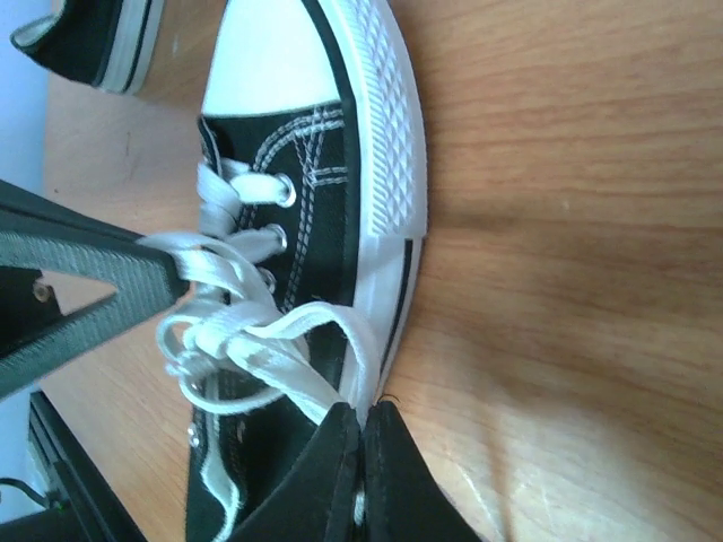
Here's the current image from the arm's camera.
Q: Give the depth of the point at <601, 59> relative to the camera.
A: Approximately 10.0 cm
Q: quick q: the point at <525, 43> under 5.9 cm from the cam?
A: No
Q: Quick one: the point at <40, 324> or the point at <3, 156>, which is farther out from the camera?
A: The point at <3, 156>
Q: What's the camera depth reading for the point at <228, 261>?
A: Approximately 12.1 cm
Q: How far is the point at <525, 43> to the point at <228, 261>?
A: Approximately 9.7 cm
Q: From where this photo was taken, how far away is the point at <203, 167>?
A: Approximately 14.2 cm
